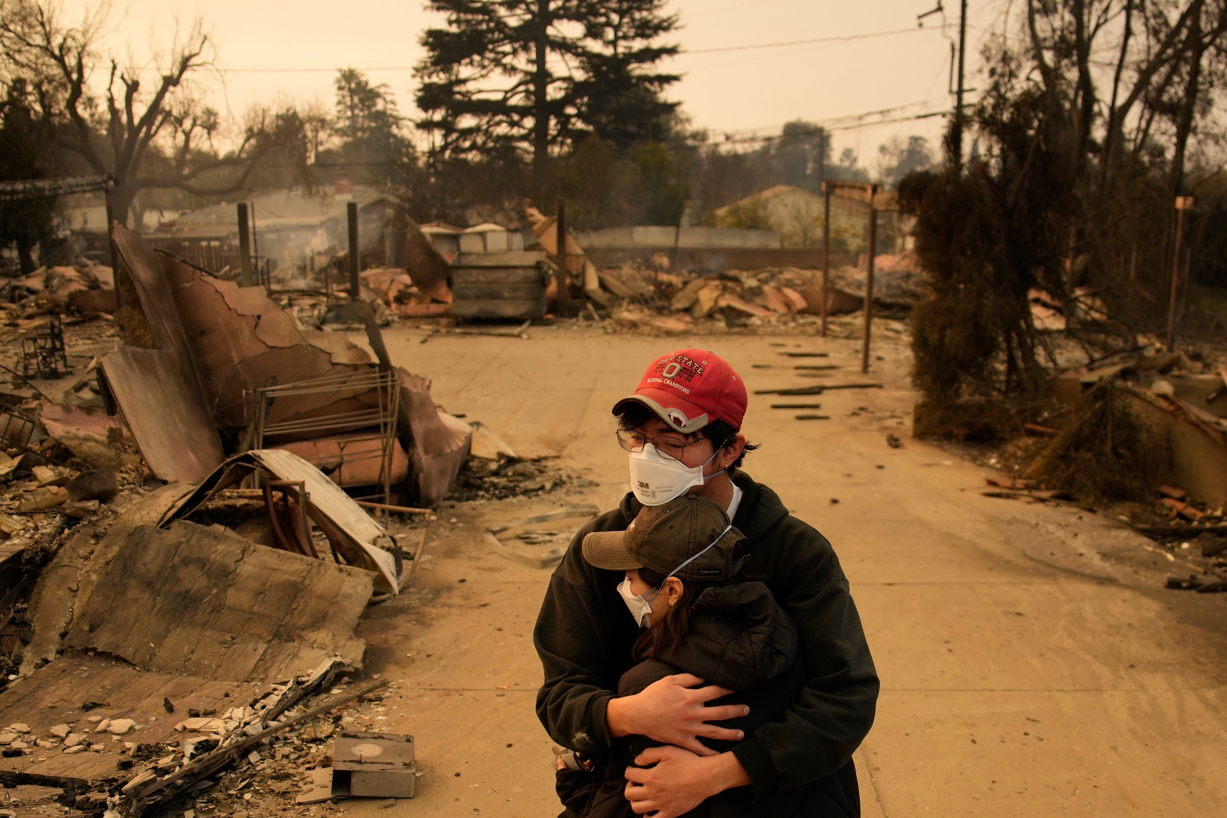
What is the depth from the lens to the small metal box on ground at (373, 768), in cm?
343.6
